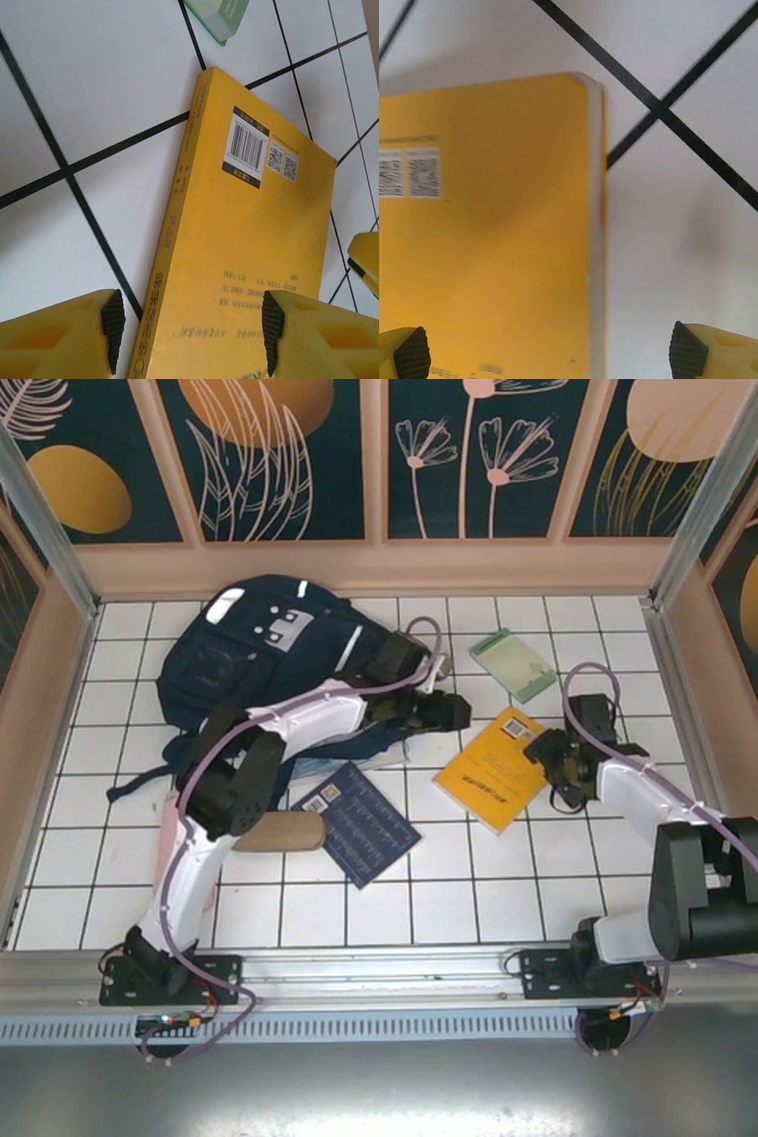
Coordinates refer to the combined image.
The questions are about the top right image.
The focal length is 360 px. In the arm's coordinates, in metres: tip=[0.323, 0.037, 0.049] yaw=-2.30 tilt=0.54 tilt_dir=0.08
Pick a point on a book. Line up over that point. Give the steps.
Book: pixel (450, 263)
Where the gripper would land: (577, 314)
Gap right in the image ≈ -0.047 m
Gap up in the image ≈ 0.013 m
Image right, in the arm's axes = (cos(yaw), sin(yaw)) = (cos(-2.30), sin(-2.30)) = (-0.666, -0.746)
Image up, in the arm's axes = (-sin(yaw), cos(yaw)) = (0.746, -0.666)
Move = gap right × image right + gap up × image up = -0.047 × (-0.666, -0.746) + 0.013 × (0.746, -0.666) = (0.041, 0.026) m
New position = tip + move = (0.323, 0.037) + (0.041, 0.026) = (0.364, 0.063) m
Distance to move = √(0.041² + 0.026²) = 0.049 m
Lined up before the move (within 0.02 m)? 0.049 ≥ 0.02, so no
